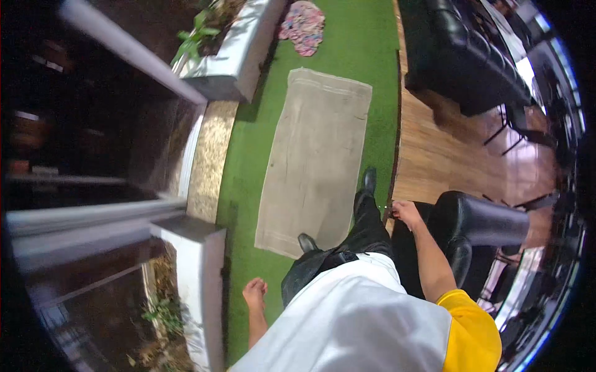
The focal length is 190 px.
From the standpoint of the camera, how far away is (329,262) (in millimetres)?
477

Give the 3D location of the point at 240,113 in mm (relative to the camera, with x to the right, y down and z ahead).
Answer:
(-445, -501, 1339)

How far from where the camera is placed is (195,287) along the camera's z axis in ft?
2.935

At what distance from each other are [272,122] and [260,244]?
2.894 ft

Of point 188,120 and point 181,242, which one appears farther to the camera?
point 188,120

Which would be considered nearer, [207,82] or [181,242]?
[181,242]

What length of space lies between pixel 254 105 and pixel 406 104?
1.197 m

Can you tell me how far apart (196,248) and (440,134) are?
1.944 m

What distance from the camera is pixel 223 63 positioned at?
92.3 cm

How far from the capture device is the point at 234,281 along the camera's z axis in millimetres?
1293

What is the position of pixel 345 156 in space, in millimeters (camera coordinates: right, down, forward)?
(325, -163, 1314)

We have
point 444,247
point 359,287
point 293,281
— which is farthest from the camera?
point 444,247

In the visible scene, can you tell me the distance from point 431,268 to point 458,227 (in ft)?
1.118

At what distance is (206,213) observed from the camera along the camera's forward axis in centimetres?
133.2

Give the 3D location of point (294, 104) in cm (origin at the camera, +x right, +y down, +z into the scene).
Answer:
(-4.0, -55.5, 133.3)

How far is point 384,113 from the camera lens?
4.131 feet

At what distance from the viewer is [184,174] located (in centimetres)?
134.3

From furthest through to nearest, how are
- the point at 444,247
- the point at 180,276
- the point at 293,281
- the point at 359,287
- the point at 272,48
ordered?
the point at 272,48, the point at 180,276, the point at 444,247, the point at 293,281, the point at 359,287

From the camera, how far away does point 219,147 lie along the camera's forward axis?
133.0cm

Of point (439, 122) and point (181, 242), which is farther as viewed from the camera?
point (439, 122)

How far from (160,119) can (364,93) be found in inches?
71.77

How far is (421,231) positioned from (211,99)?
1.534 meters

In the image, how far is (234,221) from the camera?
1.344 meters
